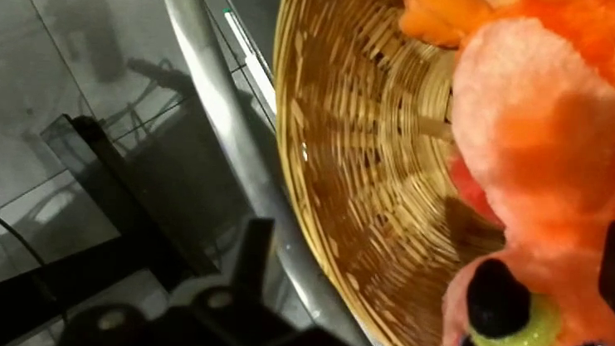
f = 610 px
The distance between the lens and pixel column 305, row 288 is 394 millimetres.
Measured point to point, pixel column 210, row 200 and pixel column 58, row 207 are 310 millimetres apart.
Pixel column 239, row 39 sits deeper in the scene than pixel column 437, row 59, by 75 millimetres.
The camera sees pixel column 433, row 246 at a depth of 278 millimetres.
